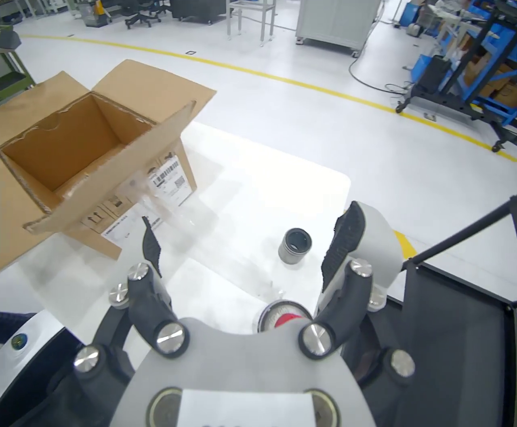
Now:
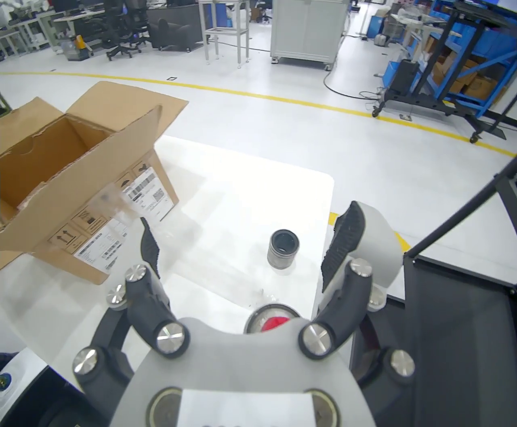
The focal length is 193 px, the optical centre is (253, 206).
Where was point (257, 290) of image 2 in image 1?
[267, 281]
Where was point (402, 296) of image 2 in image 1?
[401, 299]
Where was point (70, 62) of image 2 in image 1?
[88, 27]
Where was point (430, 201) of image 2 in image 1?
[442, 208]
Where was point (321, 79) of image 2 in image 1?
[346, 65]
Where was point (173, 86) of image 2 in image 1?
[192, 61]
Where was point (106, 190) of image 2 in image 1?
[134, 177]
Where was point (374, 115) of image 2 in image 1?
[397, 110]
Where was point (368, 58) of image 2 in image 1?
[398, 48]
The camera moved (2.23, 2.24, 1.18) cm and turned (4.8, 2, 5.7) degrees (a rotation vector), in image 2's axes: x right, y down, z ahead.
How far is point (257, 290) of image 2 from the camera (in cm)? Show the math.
Same point in image 1: (267, 281)
Lens distortion: small
Corrected for the turn = (267, 281) rotated by (-4.8, -2, -5.7) degrees = (269, 299)
Parallax in x = 269 - 257 = 12 px
Pixels from centre = 269 - 253 = 16 px
Depth = (focal length · move right - pixels from centre · move ahead) / parallax = (193 · 2.23 - 16 · 1.18) / 12 = (430.39 - 18.88) / 12 = 411.51 / 12 = 34.3 cm
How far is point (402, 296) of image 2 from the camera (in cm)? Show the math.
Same point in image 1: (401, 299)
Lens distortion: too large to triangulate
Depth by eye ≈ 92.3 cm
